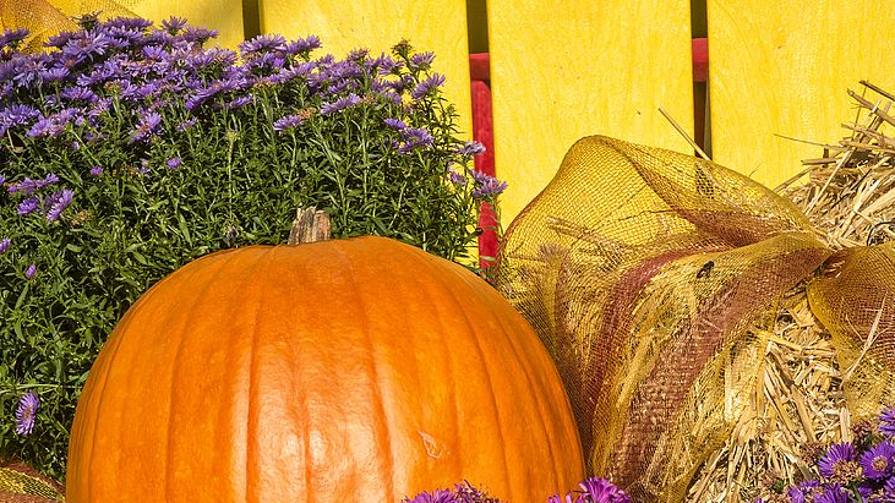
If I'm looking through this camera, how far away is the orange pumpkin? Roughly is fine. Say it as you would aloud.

One hundred thirty centimetres

